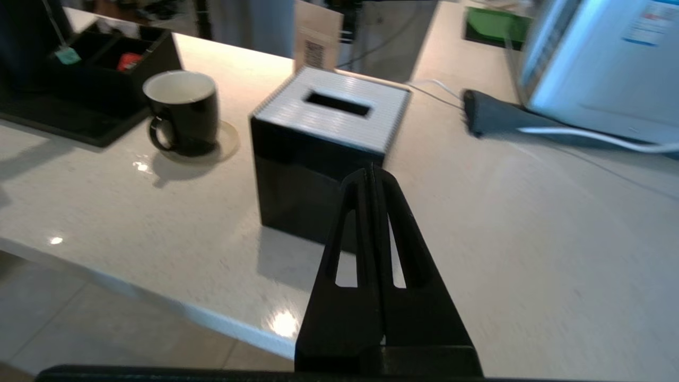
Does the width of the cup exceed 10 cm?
No.
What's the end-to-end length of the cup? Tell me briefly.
Best guess, 11.7 cm.
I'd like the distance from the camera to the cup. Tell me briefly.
Looks like 43.3 cm.
